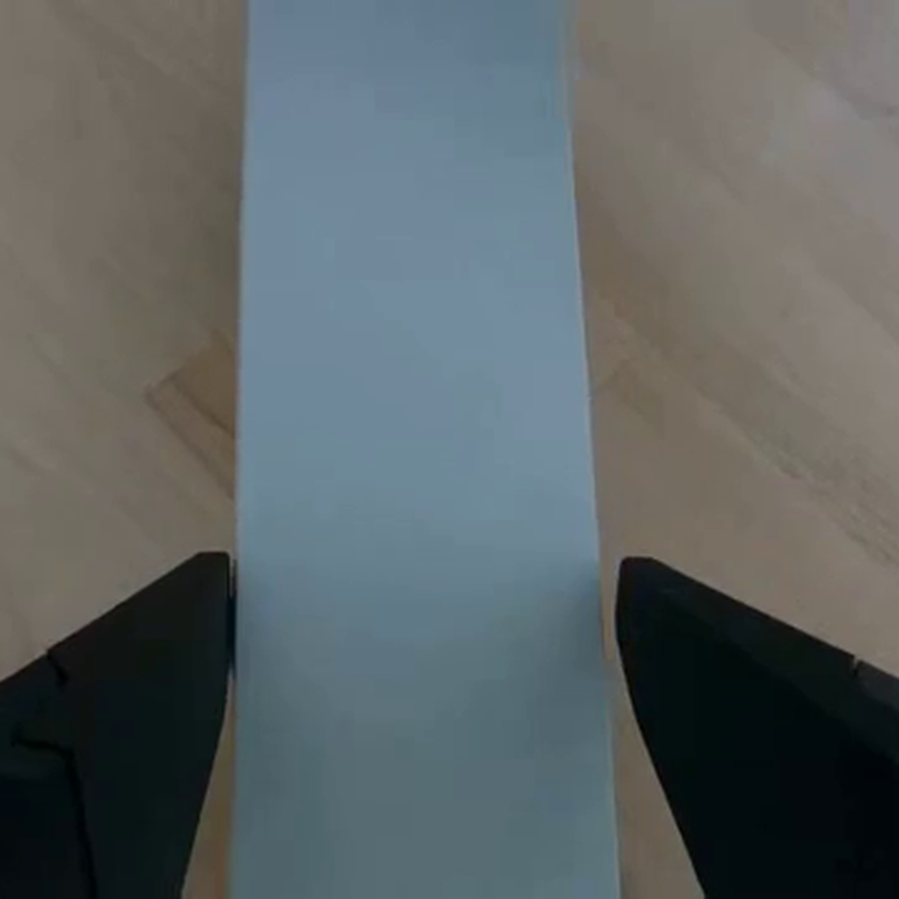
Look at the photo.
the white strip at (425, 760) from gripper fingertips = 2.1 centimetres
